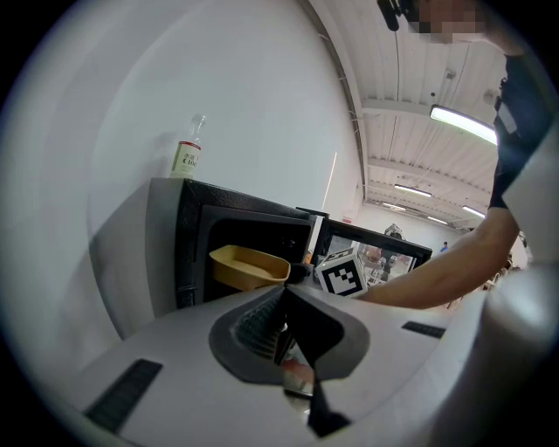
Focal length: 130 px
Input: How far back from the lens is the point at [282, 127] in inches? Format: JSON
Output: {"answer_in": 25.6}
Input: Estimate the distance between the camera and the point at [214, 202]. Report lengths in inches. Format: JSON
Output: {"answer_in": 5.0}
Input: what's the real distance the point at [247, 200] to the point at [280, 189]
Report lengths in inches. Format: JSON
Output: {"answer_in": 25.8}
